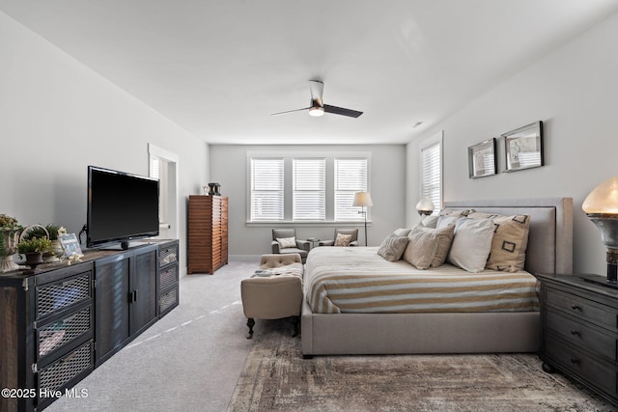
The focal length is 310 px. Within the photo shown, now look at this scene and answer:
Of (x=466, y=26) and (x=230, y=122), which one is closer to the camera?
(x=466, y=26)

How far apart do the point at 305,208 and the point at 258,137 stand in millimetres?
1890

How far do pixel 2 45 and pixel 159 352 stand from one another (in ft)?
8.47

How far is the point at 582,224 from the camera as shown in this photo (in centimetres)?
252

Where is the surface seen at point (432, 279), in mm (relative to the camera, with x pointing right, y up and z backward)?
(1026, -611, -2578)

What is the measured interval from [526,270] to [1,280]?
3.95m

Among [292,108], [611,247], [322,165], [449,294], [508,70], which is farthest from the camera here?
[322,165]

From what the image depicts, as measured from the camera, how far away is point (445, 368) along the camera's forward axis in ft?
7.70

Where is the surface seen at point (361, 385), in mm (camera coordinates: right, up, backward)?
(361, -1233, -2125)

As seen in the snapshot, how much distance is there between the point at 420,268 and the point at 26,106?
3.51 metres

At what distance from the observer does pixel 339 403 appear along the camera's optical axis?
1929 mm

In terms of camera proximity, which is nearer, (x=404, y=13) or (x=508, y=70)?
(x=404, y=13)

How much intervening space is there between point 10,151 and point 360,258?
3126mm

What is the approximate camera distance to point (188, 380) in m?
2.21

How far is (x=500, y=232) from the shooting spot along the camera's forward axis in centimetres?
286

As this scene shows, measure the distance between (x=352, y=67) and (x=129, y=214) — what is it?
268cm

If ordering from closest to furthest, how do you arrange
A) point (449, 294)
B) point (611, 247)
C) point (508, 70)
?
point (611, 247)
point (449, 294)
point (508, 70)

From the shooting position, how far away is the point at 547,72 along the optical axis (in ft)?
9.25

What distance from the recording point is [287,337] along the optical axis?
9.54 ft

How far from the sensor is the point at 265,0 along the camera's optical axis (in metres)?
2.04

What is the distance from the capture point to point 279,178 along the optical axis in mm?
6961

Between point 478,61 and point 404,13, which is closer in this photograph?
point 404,13

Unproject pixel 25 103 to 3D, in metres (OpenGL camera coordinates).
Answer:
(-2.15, 0.78, -2.35)
